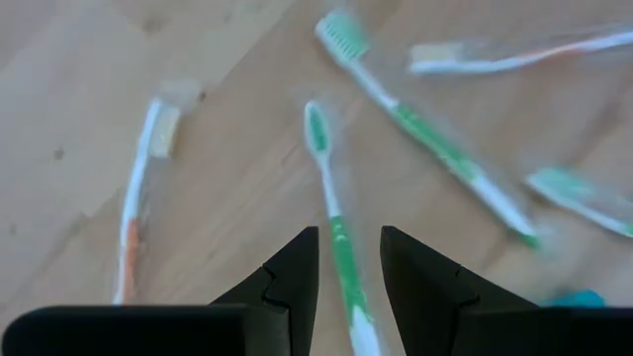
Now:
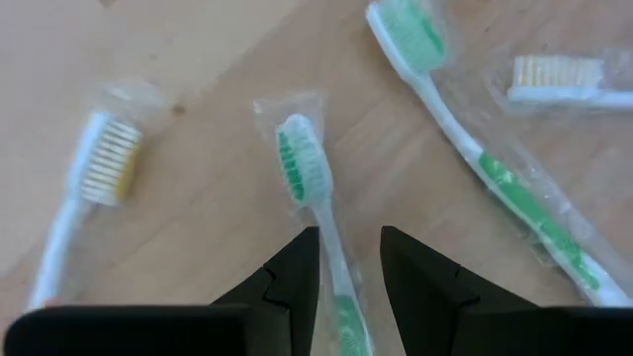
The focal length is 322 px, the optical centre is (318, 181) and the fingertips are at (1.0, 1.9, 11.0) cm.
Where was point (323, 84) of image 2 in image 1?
[293, 74]
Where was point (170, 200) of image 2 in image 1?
[203, 153]
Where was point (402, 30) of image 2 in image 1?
[339, 35]
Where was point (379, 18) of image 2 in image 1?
[324, 29]
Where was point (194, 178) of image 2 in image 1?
[217, 138]
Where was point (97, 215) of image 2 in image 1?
[157, 167]
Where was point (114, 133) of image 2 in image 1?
[165, 114]
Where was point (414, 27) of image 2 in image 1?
[347, 32]
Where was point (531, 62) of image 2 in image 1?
[421, 48]
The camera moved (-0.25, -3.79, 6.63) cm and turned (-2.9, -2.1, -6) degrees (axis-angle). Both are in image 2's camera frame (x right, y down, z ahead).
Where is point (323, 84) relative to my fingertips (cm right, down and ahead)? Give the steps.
In image 1: (293, 74)
Lens distortion: small
With the camera's turn undone = (293, 74) rotated by (2.9, 2.1, 6) degrees = (317, 54)
Parallax in y = 54 - 84 = -30 px
Pixels from centre = 54 - 181 = -127 px
Depth = (focal length * move down - pixels from centre * move ahead) / parallax = (322 * (-3.79) - (-127) * 6.63) / (-30) = (-1220.38 - (-842.01)) / (-30) = -378.37 / (-30) = 12.6 cm
Right of the camera = (x - centre x) * depth / focal length = (323 - 318) * 12.6 / 322 = 0.2 cm
Down from the camera = (y - centre y) * depth / focal length = (84 - 181) * 12.6 / 322 = -3.8 cm
From the fingertips = (right, down, depth) - fingertips = (0.2, -3.8, 12.6) - (1.0, 1.9, 11.0) = (-0.8, -5.7, 1.6) cm
Would closing now pinch that exact spot? no
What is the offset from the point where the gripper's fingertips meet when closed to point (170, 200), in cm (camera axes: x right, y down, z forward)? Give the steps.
In image 1: (203, 153)
Lens distortion: small
With the camera's turn undone = (203, 153) rotated by (2.9, 2.1, 6) degrees = (220, 126)
Parallax in y = 126 - 200 = -74 px
Pixels from centre = 126 - 181 = -55 px
Depth = (focal length * move down - pixels from centre * move ahead) / parallax = (322 * (-3.79) - (-55) * 6.63) / (-74) = (-1220.38 - (-364.65)) / (-74) = -855.73 / (-74) = 11.6 cm
Right of the camera = (x - centre x) * depth / focal length = (170 - 318) * 11.6 / 322 = -5.3 cm
Down from the camera = (y - centre y) * depth / focal length = (200 - 181) * 11.6 / 322 = 0.7 cm
From the fingertips = (right, down, depth) - fingertips = (-5.3, 0.7, 11.6) - (1.0, 1.9, 11.0) = (-6.3, -1.2, 0.6) cm
Would closing now pinch that exact spot? no
